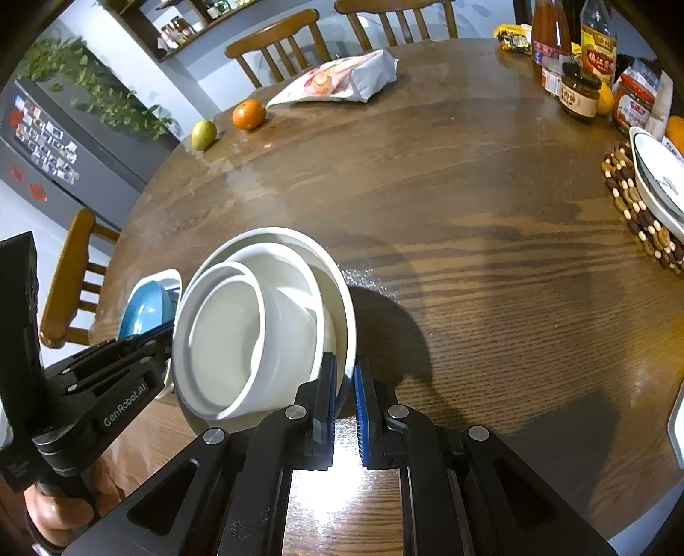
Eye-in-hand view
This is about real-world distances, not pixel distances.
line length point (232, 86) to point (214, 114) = 20 centimetres
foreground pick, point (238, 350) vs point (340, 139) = point (238, 350)
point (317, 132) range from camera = 31 centimetres
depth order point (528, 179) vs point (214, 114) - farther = point (214, 114)
